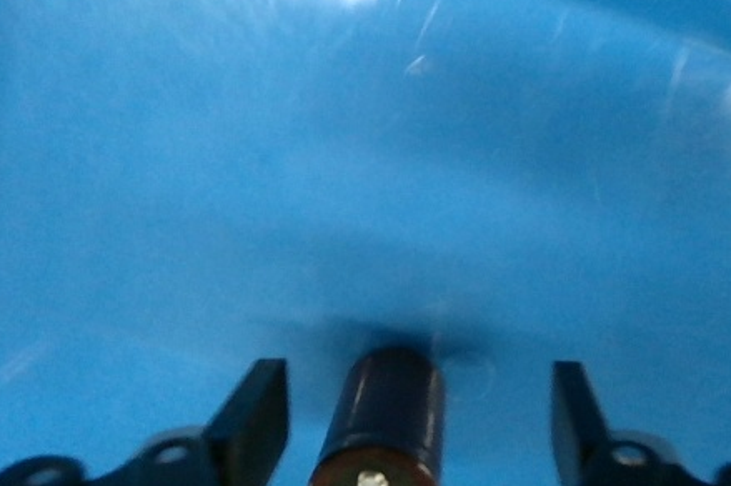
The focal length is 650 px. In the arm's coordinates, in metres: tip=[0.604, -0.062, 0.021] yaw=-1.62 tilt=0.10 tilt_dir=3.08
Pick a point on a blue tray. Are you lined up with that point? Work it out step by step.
Blue tray: pixel (310, 69)
Where the gripper would land: (417, 412)
Gap right in the picture ≈ -0.026 m
Gap up in the picture ≈ 0.086 m
Picture right, in the arm's axes = (cos(yaw), sin(yaw)) = (cos(-1.62), sin(-1.62)) = (-0.049, -0.999)
Picture up, in the arm's axes = (-sin(yaw), cos(yaw)) = (0.999, -0.049)
Move = gap right × picture right + gap up × picture up = -0.026 × (-0.049, -0.999) + 0.086 × (0.999, -0.049) = (0.087, 0.022) m
Target = tip + move = (0.604, -0.062) + (0.087, 0.022) = (0.691, -0.040) m
Distance to move = √(0.087² + 0.022²) = 0.090 m
Lined up (within 0.02 m)? 0.090 ≥ 0.02, so no
